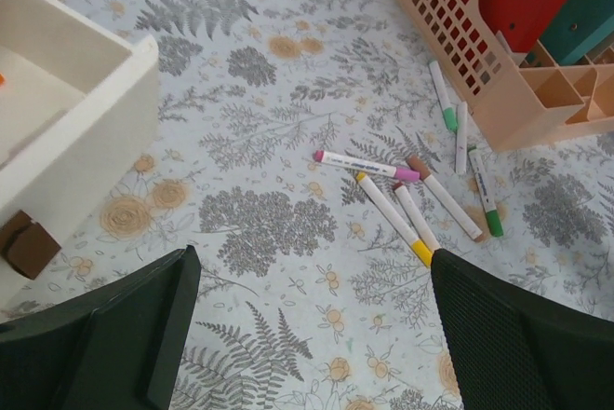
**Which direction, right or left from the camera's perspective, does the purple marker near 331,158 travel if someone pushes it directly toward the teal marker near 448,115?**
right

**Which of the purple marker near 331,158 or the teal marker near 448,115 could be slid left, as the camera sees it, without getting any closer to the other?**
the purple marker

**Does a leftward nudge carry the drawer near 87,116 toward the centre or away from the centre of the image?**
away from the centre

